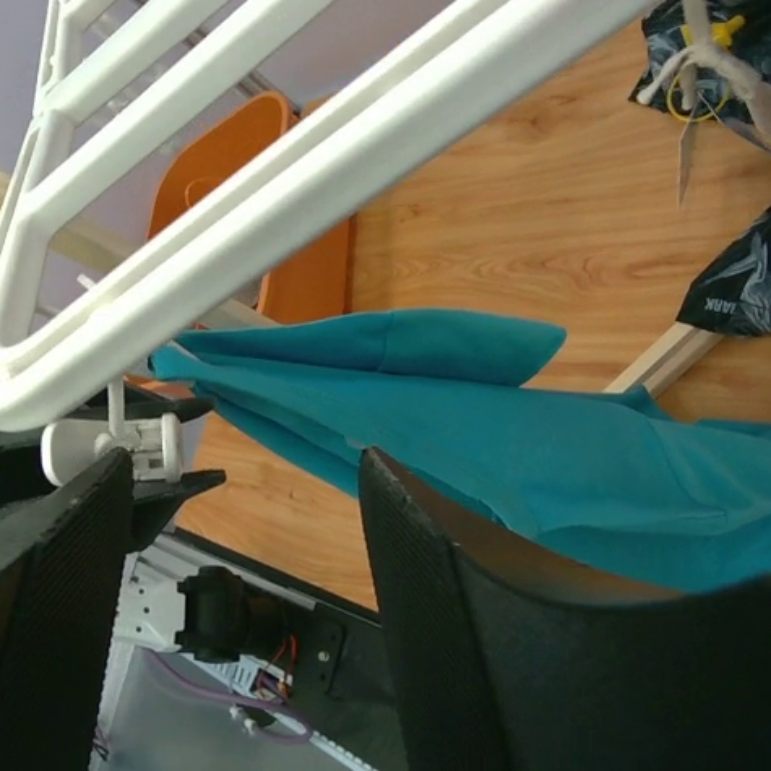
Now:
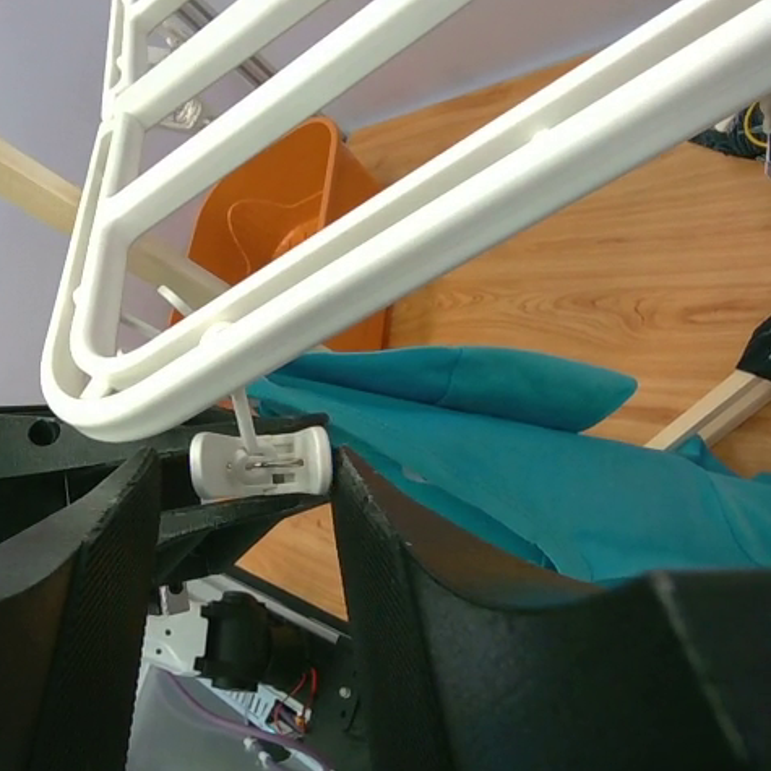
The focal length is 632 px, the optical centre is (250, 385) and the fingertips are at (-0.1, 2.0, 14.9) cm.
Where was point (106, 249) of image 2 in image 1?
[21, 242]
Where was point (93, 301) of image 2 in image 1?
[3, 293]
